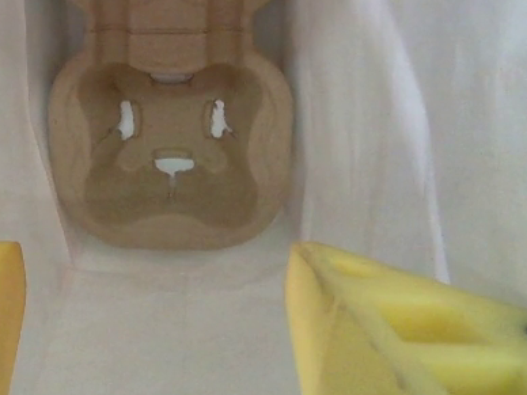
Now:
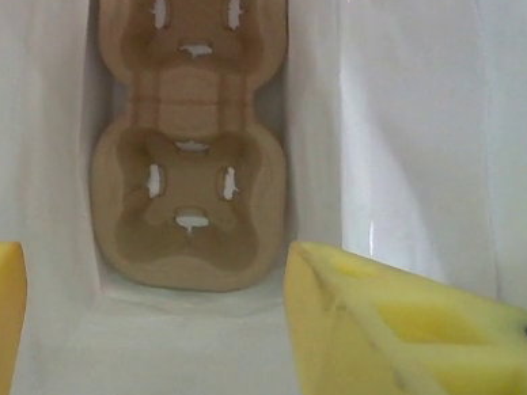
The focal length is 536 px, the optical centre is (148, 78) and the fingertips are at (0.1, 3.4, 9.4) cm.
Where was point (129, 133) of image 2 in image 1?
[92, 73]
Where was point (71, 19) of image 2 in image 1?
out of view
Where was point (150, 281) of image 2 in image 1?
[129, 244]
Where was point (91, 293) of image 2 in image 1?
[62, 269]
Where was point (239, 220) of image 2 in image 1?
[232, 163]
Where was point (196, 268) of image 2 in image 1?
[184, 227]
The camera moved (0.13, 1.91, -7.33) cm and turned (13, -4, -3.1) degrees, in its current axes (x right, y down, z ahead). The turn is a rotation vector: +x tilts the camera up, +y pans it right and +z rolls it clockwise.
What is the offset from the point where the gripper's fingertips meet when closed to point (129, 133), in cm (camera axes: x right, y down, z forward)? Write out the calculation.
Match in image 1: (92, 73)
Lens distortion: small
With the camera's turn undone = (92, 73) rotated by (-13, 4, 3.1) degrees = (126, 194)
Shift in y = 194 − 133 = 61 px
Pixels from centre = 194 − 78 = 116 px
Depth = (focal length × move down − pixels from centre × move ahead) ÷ shift = (536 × 1.91 − 116 × (-7.33)) ÷ 61 = (1023.76 − (-850.28)) ÷ 61 = 1874.04 ÷ 61 = 30.7 cm
Right of the camera = (x − centre x) × depth ÷ focal length = (129 − 148) × 30.7 ÷ 536 = -1.1 cm
Down from the camera = (y − centre y) × depth ÷ focal length = (133 − 78) × 30.7 ÷ 536 = 3.2 cm
From the fingertips = (right, down, depth) − fingertips = (-1.1, 3.2, 30.7) − (0.1, 3.4, 9.4) = (-1.2, -0.2, 21.3) cm
Would the fingertips close on that exact spot? no
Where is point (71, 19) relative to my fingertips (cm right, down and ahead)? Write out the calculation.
Match in image 1: out of view, so can't triangulate
Estimated depth ≈ 27.8 cm
Right of the camera = (x − centre x) × depth ÷ focal length = (71 − 148) × 27.8 ÷ 536 = -4.0 cm
Down from the camera = (y − centre y) × depth ÷ focal length = (19 − 78) × 27.8 ÷ 536 = -3.1 cm
From the fingertips = (right, down, depth) − fingertips = (-4.0, -3.1, 27.8) − (0.1, 3.4, 9.4) = (-4.1, -6.5, 18.4) cm
Would the fingertips close on that exact spot? no
